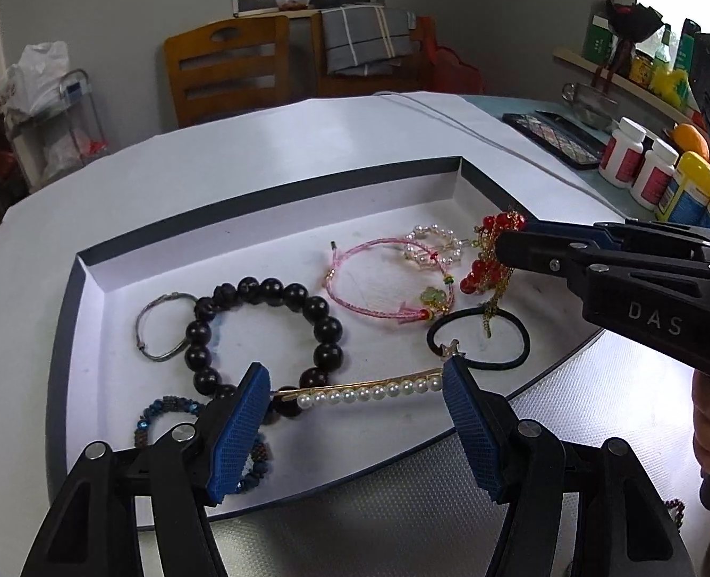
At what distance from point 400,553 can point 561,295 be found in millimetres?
175

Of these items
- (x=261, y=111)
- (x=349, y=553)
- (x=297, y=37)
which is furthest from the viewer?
(x=297, y=37)

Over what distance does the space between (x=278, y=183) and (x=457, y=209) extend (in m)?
0.16

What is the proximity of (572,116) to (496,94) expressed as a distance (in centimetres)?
51.0

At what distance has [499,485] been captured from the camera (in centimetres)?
6.2

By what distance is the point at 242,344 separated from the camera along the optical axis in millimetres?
168

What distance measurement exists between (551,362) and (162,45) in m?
1.24

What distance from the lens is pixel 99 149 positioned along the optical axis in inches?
29.22

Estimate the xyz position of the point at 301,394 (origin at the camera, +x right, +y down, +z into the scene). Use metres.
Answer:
(-0.021, 0.041, 0.121)

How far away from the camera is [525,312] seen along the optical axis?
7.28 inches

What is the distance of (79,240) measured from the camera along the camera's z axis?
0.754ft

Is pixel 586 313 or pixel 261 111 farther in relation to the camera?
pixel 261 111

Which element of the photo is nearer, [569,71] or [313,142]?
[313,142]

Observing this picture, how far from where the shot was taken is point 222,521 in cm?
10.9

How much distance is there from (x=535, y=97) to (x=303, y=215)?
1.02 meters

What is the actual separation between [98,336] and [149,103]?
1098mm

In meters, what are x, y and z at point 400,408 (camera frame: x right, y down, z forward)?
(0.021, 0.057, 0.147)

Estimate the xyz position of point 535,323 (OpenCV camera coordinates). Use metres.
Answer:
(0.112, 0.022, 0.179)

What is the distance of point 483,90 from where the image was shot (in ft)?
3.10

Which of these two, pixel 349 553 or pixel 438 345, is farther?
pixel 438 345

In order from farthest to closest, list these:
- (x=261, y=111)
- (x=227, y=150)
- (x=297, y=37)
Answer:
(x=297, y=37) → (x=261, y=111) → (x=227, y=150)

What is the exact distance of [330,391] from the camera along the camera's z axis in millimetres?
121

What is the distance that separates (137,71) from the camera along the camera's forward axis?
723 millimetres
